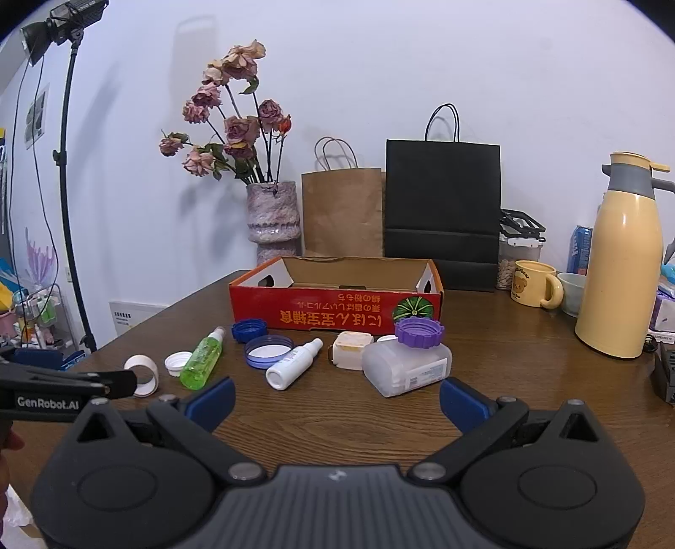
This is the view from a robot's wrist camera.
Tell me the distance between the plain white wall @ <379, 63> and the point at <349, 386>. 765 mm
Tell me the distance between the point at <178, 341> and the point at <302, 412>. 271 mm
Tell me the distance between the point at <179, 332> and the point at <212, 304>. 136 mm
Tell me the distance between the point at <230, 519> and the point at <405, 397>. 302 mm
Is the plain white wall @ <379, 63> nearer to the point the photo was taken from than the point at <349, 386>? no
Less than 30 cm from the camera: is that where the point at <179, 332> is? no
